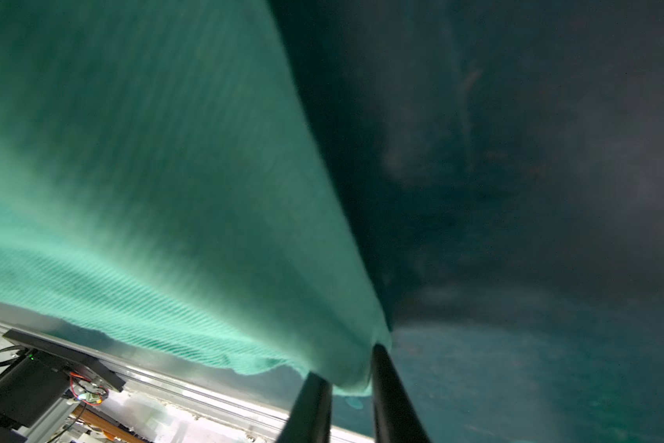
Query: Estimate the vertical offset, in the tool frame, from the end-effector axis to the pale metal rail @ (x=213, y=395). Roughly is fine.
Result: down: 17 cm
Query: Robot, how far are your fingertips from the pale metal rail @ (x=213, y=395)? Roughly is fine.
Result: approx. 23 cm
